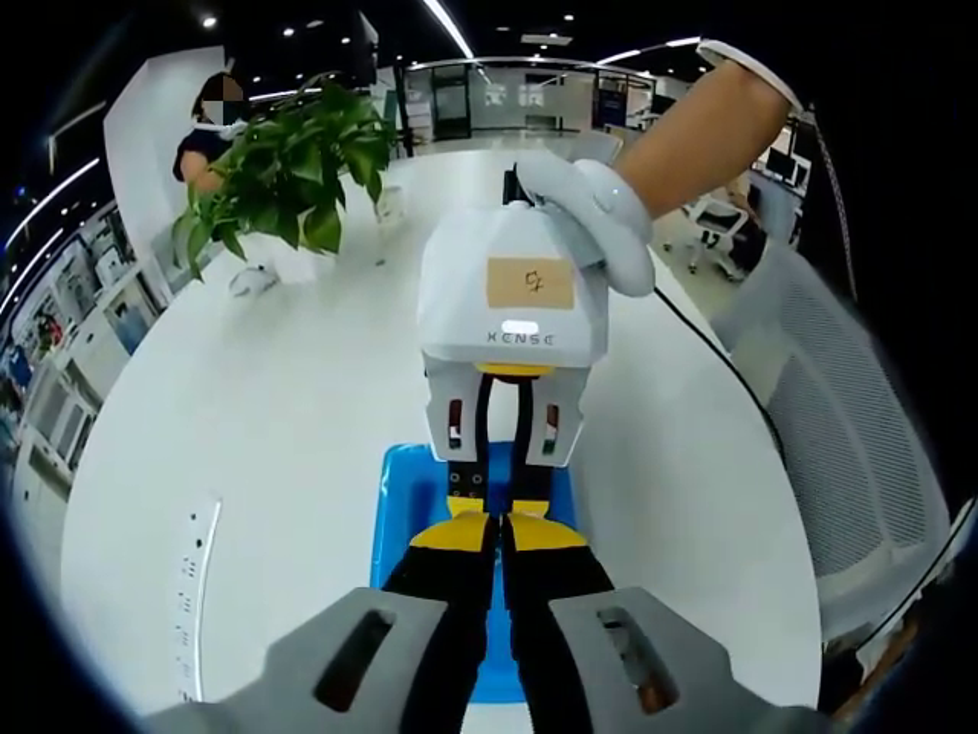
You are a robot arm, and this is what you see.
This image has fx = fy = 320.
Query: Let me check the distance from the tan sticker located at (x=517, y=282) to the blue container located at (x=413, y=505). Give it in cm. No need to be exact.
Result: about 20 cm
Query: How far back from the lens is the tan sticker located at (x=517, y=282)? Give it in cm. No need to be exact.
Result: about 9 cm
